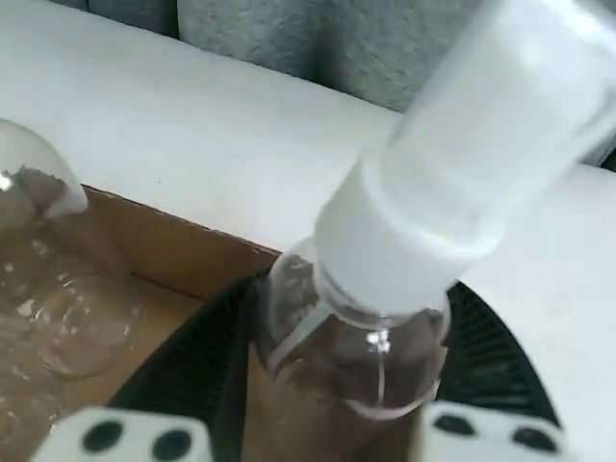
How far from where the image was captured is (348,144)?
8.43 inches

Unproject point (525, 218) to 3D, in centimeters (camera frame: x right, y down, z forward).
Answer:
(9.9, -0.6, 20.6)

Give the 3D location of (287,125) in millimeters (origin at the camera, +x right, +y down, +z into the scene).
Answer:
(-14, -53, 216)

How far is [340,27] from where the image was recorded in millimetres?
232

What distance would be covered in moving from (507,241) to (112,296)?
0.17m

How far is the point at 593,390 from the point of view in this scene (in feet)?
0.55

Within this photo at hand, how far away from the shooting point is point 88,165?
18.8 centimetres

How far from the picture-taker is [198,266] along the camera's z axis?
0.484ft

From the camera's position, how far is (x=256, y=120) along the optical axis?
0.704ft

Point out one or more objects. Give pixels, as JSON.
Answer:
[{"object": "clear bottle", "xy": [361, 356]}]

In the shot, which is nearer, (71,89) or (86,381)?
(86,381)

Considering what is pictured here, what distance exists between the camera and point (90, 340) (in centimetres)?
14.6

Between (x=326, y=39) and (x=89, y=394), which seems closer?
(x=89, y=394)

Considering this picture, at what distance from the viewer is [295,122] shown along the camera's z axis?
21.7cm

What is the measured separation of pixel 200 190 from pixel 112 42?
105mm

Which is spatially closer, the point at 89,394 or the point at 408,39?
the point at 89,394

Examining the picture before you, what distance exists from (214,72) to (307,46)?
57 mm

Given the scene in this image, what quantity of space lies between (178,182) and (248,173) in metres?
0.03
